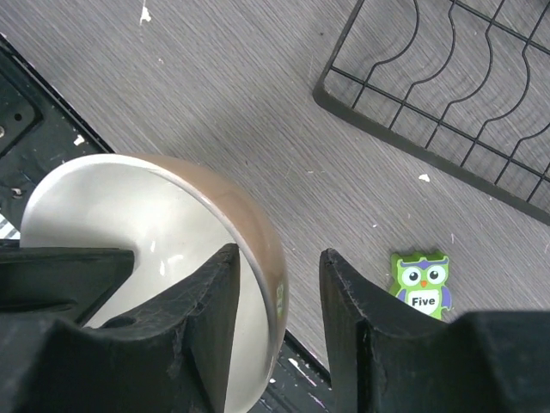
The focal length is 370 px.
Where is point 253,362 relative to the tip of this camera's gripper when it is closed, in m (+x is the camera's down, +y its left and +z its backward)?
(0.044, 0.010, -0.002)

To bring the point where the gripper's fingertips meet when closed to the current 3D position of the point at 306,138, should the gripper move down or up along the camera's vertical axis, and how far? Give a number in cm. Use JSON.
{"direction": "up", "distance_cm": 8.0}

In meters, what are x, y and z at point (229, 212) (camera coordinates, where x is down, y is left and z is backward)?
(0.002, 0.015, -0.124)

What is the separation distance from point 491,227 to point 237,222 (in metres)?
0.31

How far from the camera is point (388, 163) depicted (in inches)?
13.15

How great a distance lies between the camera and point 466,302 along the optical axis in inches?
14.02

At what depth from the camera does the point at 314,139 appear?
1.083 ft

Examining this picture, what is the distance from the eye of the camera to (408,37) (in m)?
0.30

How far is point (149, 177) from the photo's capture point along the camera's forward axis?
0.16m

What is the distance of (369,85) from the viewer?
0.30 metres

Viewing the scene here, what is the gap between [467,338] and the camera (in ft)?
0.12

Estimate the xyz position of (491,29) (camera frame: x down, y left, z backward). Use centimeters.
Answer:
(-14.6, -17.9, -30.1)

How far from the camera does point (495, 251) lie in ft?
1.14

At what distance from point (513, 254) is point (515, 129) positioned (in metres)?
0.12

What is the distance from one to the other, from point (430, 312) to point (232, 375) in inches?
9.65

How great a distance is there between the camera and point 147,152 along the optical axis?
33.0 centimetres

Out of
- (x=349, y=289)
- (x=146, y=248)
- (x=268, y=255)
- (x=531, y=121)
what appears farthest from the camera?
(x=531, y=121)

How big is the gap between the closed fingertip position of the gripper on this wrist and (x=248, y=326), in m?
0.04

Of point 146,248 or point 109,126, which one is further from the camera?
point 109,126

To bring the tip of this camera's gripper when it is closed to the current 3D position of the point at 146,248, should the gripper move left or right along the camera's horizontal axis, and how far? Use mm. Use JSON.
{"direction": "left", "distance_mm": 66}

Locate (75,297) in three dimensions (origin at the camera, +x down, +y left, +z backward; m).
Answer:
(0.039, 0.085, -0.160)

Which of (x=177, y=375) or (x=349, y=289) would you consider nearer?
(x=177, y=375)

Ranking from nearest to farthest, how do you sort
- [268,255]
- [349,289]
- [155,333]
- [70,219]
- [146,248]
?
1. [155,333]
2. [349,289]
3. [268,255]
4. [70,219]
5. [146,248]

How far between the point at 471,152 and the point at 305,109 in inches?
5.90

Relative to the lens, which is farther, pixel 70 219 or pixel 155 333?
pixel 70 219

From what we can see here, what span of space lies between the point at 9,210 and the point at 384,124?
338mm

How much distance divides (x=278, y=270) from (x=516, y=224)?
0.31 metres
